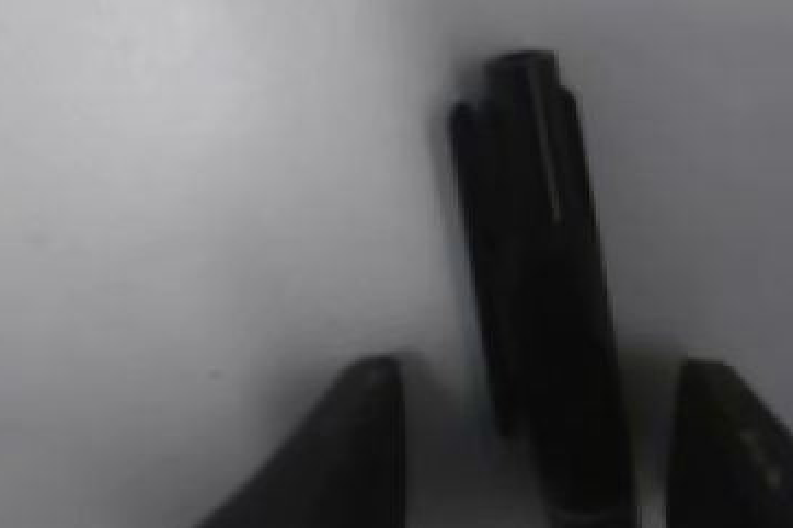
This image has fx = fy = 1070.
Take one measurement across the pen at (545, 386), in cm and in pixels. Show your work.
True size ≈ 1.4 cm
Endpoints: (492, 395), (617, 376)
Size in the image = √((617 - 492)² + (395 - 376)²) = 126 px
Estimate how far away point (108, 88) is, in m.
0.106
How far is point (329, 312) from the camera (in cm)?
11.5
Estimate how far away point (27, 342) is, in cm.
11.2
